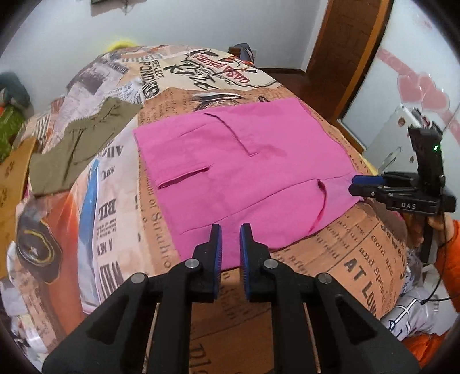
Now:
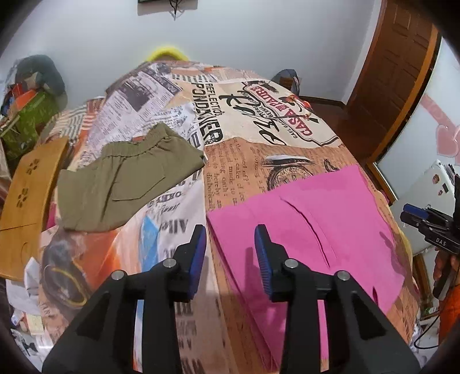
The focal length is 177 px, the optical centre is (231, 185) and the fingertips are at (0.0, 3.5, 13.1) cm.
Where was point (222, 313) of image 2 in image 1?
[139, 205]
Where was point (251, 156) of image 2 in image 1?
[180, 96]
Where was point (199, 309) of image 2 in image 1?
[120, 206]
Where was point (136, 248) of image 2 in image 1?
[86, 184]
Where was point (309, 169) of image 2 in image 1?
[240, 102]
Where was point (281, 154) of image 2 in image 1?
[209, 92]
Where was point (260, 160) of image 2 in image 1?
[189, 97]
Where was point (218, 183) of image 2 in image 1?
[150, 117]
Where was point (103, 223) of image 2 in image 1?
[65, 183]
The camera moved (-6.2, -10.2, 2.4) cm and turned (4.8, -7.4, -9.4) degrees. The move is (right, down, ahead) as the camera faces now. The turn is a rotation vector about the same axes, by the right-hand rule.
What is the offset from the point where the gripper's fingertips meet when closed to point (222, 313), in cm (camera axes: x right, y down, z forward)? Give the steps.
Same point in image 1: (139, 205)
Lens distortion: too large to triangulate
Depth by eye ≈ 13.6 cm
Right of the camera ≈ -0.8 cm
Down from the camera ≈ 12.2 cm
Offset = (right, down, depth) - fingertips = (-0.8, 12.2, 13.6) - (0.0, 3.5, 13.1) = (-0.8, 8.7, 0.5) cm
Is that point where the fingertips would close? no
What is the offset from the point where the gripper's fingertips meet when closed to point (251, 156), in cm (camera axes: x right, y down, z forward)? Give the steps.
Same point in image 1: (180, 96)
Lens distortion: too large to triangulate
Depth by eye ≈ 28.1 cm
Right of the camera ≈ 3.4 cm
Down from the camera ≈ -4.6 cm
Offset = (right, down, depth) - fingertips = (3.4, -4.6, 28.1) - (0.0, 3.5, 13.1) = (3.4, -8.1, 15.0) cm
Is that point where the fingertips would close? no
